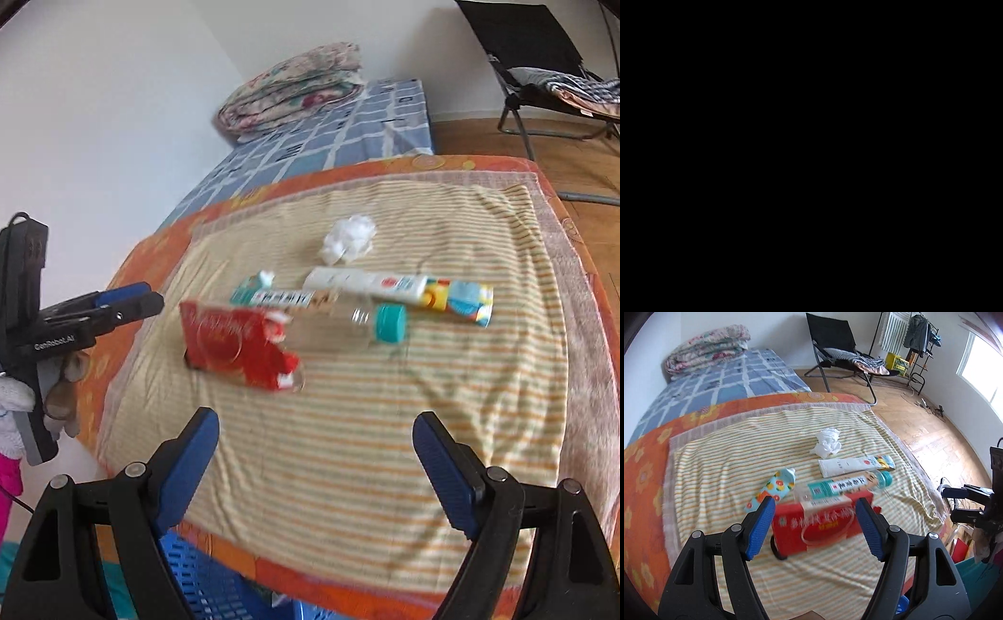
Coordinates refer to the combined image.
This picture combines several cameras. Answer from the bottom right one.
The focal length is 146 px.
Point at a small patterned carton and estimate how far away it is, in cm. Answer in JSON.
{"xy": [773, 488], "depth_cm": 23.0}
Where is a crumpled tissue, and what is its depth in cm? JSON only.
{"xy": [828, 441], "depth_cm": 29.5}
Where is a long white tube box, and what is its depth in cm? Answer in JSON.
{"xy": [856, 466], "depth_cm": 28.2}
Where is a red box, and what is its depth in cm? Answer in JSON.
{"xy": [821, 525], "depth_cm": 16.7}
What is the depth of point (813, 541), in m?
0.170
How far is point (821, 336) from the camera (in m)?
1.039
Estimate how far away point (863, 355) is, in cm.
113.5
